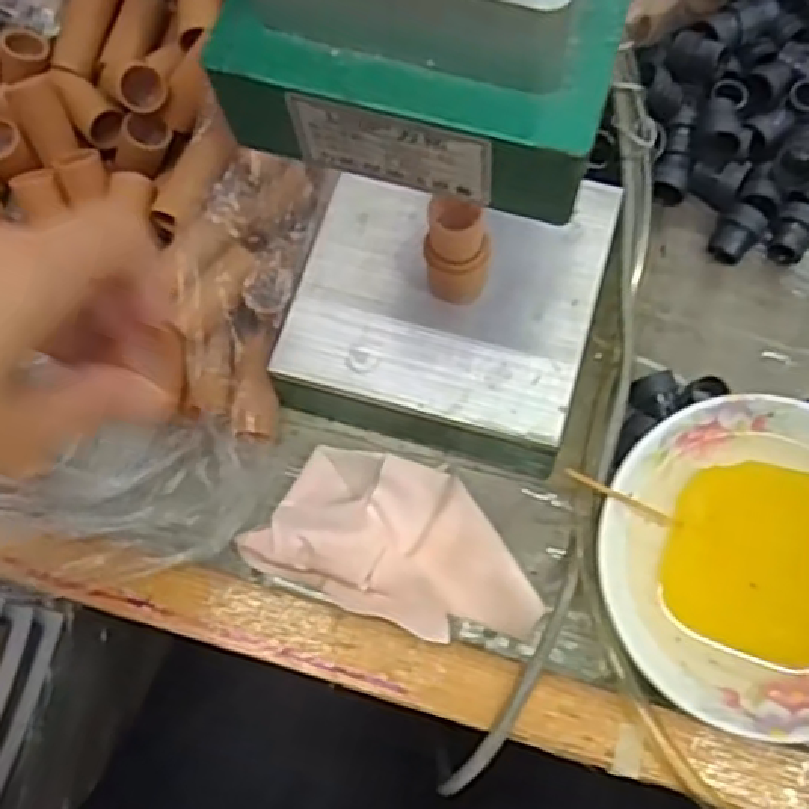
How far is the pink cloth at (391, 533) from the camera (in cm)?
38.4
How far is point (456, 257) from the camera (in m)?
0.35
